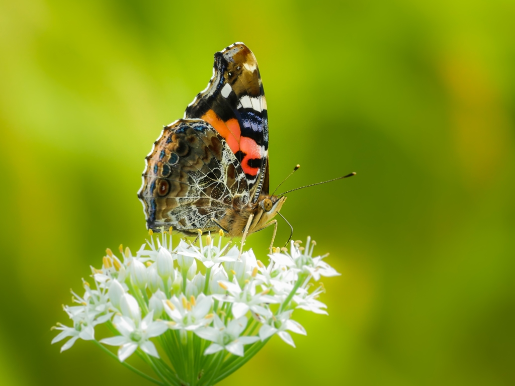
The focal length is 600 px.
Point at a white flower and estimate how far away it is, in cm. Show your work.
Location: (304, 262)
Edges: (268, 255), (339, 274)
Apparent size = sqrt((339 - 268)^2 + (274 - 255)^2) = 73 px
Physical size: about 1.0 cm
Depth = focal length * physical size / apparent size = 600 * 1.0 / 73 = 8.2 cm
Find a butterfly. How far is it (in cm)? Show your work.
Location: (215, 157)
Edges: (192, 234), (248, 47)
Apparent size = sqrt((248 - 192)^2 + (234 - 47)^2) = 195 px
Physical size: about 3.4 cm
Depth = focal length * physical size / apparent size = 600 * 3.4 / 195 = 10.5 cm
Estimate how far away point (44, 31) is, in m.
0.130
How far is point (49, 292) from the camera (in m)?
0.126
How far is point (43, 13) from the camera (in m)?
0.129
